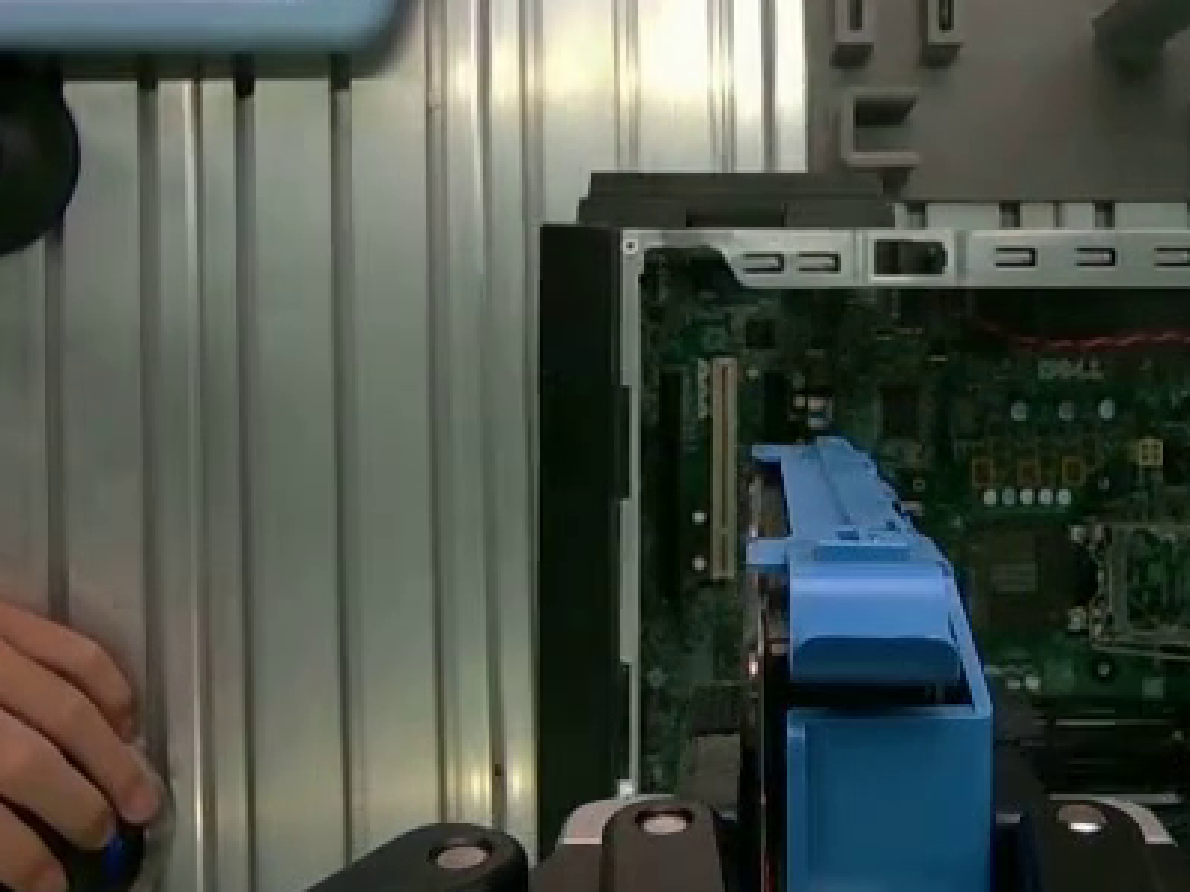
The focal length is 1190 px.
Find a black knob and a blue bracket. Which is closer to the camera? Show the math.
Black knob: at (102, 878), depth ≈ 44.7 cm
Blue bracket: at (890, 765), depth ≈ 12.2 cm
Depths: 12.2 < 44.7
Answer: blue bracket
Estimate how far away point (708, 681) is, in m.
0.469
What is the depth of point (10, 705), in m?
0.429
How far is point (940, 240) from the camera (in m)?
0.321
